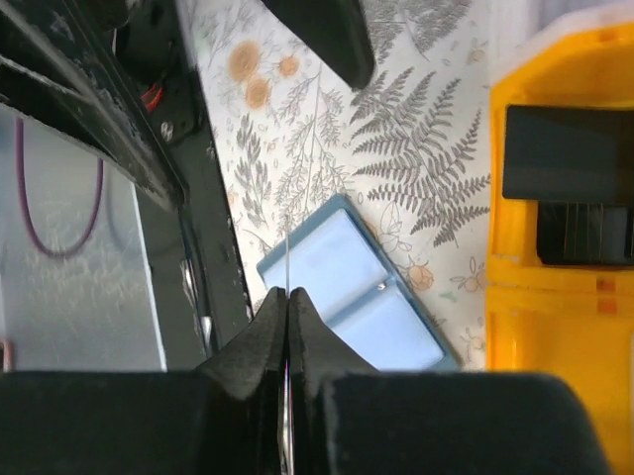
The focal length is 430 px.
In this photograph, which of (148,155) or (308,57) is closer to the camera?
(148,155)

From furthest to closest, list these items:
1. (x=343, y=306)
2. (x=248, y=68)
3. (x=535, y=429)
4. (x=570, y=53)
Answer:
1. (x=248, y=68)
2. (x=343, y=306)
3. (x=570, y=53)
4. (x=535, y=429)

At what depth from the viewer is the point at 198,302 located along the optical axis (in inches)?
16.37

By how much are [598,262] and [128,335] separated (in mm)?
439

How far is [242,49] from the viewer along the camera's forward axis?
41.5cm

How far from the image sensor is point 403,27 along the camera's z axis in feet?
1.097

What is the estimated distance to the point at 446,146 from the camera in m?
0.312

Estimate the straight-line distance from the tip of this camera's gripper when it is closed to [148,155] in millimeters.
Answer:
65

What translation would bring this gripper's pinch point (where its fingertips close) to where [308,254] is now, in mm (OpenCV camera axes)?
(3, -6, 199)

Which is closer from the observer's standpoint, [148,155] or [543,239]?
[148,155]

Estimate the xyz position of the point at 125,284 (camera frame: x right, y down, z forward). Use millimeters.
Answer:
(-218, 54, 474)

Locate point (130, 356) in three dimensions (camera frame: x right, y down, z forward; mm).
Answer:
(-208, 133, 462)

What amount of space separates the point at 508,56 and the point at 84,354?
530 mm

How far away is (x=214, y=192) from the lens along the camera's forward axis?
418mm

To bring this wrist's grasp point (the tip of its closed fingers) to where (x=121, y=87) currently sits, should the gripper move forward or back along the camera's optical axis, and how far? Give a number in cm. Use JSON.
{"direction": "back", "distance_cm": 4.0}

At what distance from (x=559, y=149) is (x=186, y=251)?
12.98 inches

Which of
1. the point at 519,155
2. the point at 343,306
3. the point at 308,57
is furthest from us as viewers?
the point at 308,57

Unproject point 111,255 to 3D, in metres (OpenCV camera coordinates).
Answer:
(-0.243, 0.022, 0.490)

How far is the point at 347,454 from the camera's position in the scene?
3.0 cm

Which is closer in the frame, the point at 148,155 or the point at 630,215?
the point at 148,155

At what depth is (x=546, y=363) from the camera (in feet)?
0.884

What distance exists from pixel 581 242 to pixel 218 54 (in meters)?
0.360

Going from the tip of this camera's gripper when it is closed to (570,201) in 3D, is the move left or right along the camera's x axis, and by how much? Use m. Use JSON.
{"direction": "right", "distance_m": 0.148}

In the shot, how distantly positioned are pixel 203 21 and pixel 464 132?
11.91 inches

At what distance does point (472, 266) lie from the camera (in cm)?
29.8

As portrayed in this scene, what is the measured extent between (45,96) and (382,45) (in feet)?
0.893

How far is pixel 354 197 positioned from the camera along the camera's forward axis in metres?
0.345
